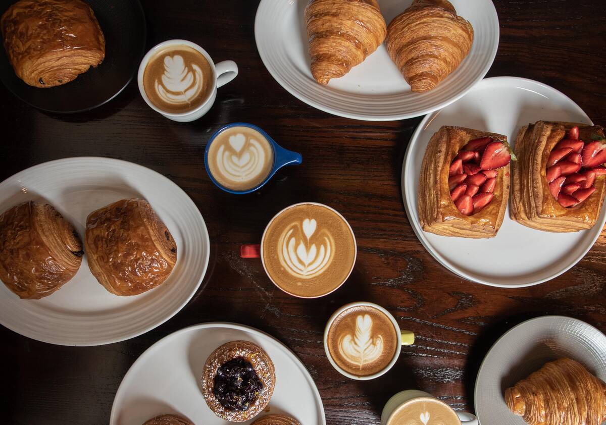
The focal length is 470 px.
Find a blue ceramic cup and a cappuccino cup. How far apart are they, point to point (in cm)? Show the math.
Blue ceramic cup: pixel (245, 157), depth ≈ 52.9 cm
Cappuccino cup: pixel (182, 79), depth ≈ 53.0 cm
Offset in the image plane ≈ 11.3 cm
Depth offset = 53.0 − 52.9 = 0.1 cm
Straight-line distance = √(offset in the image plane² + depth offset²) = √(11.3² + 0.1²) = 11.3 cm
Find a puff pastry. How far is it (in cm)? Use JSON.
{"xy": [445, 187], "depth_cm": 48.4}
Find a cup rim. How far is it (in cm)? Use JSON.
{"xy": [317, 205], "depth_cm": 51.3}
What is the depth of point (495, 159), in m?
0.488
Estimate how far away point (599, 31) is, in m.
0.566
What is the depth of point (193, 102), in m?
0.531
